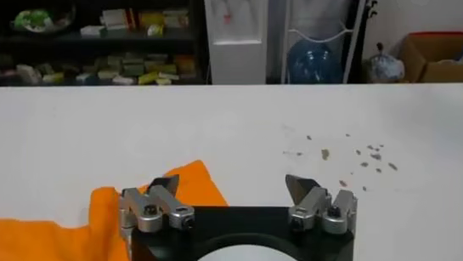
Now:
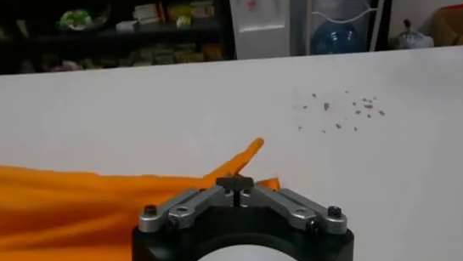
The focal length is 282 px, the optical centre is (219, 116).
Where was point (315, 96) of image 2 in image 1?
[311, 139]
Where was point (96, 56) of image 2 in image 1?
[56, 62]
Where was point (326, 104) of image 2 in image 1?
[325, 151]
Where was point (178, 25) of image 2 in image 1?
[149, 34]
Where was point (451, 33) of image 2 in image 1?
[420, 58]
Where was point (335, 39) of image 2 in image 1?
[312, 58]
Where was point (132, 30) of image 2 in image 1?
[98, 35]
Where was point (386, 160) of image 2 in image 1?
[411, 239]
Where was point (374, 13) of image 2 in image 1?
[349, 34]
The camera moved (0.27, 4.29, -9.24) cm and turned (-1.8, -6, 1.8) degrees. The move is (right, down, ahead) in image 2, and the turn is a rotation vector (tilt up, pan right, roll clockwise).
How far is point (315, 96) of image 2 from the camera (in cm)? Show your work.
Match in image 1: (311, 139)
Lens distortion: small
Without the rotation = (311, 139) rotated by (1.8, 6, -1.8) degrees = (345, 127)
Shift in y = 127 - 96 = 31 px
Pixels from centre = 127 - 116 = 11 px
Depth = (focal length * move down - pixels from centre * move ahead) / shift = (282 * 4.29 - 11 * (-9.24)) / 31 = (1209.78 - (-101.64)) / 31 = 1311.42 / 31 = 42.3 cm
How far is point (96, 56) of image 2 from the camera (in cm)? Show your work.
Match in image 1: (56, 62)
Lens distortion: small
Without the rotation = (56, 62) rotated by (1.8, 6, -1.8) degrees = (91, 60)
Shift in x = 91 - 96 = -5 px, too small to triangulate
Depth ~ 211.9 cm
